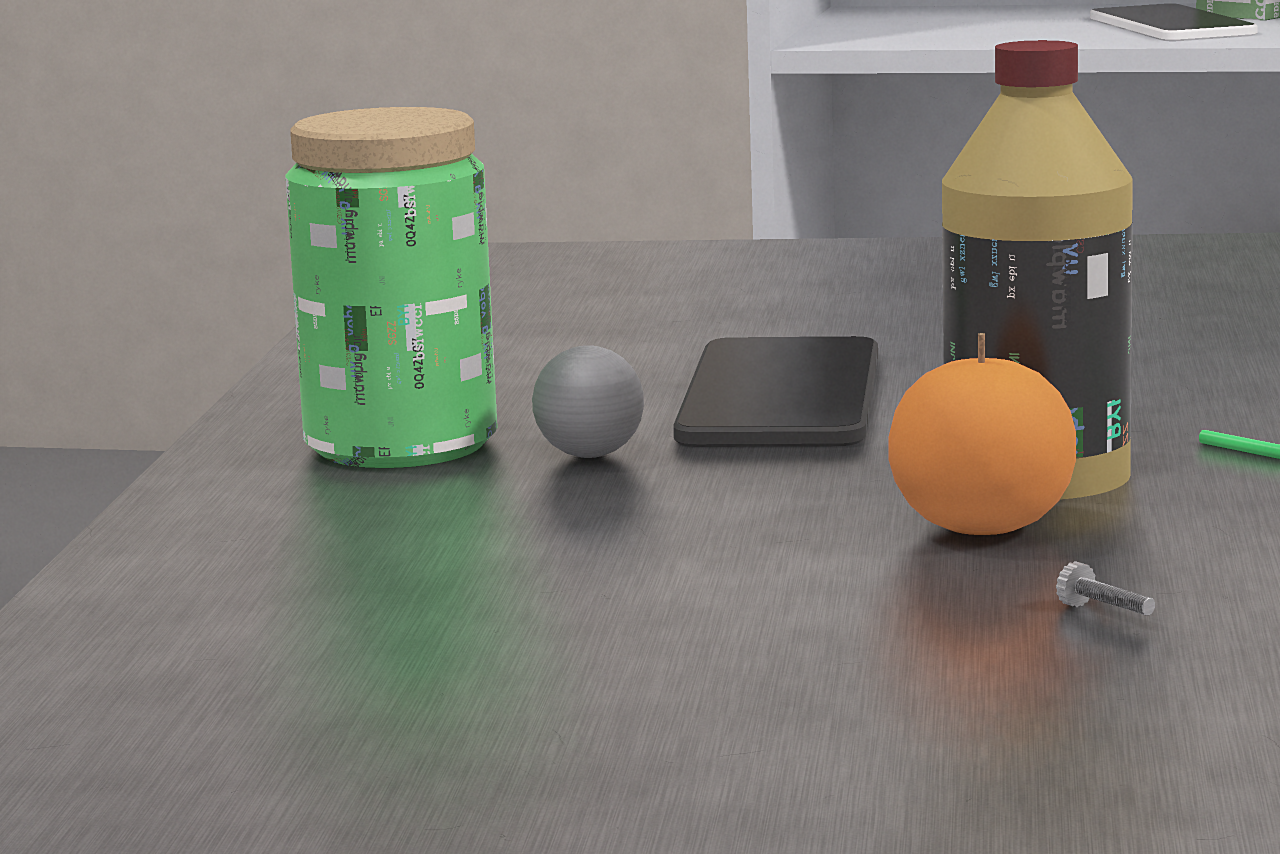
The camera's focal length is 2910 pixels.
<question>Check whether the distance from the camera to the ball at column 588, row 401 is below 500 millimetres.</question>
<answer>nope</answer>
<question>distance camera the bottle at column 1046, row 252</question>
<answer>1041 millimetres, roughly.</answer>
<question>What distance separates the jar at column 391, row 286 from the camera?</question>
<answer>Depth: 1117 millimetres.</answer>
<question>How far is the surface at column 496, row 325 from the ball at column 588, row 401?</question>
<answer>It comes to 267 millimetres.</answer>
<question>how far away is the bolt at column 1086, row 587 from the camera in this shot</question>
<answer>Somewhere near 938 millimetres.</answer>
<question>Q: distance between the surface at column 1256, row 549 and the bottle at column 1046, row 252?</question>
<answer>It's about 131 millimetres.</answer>
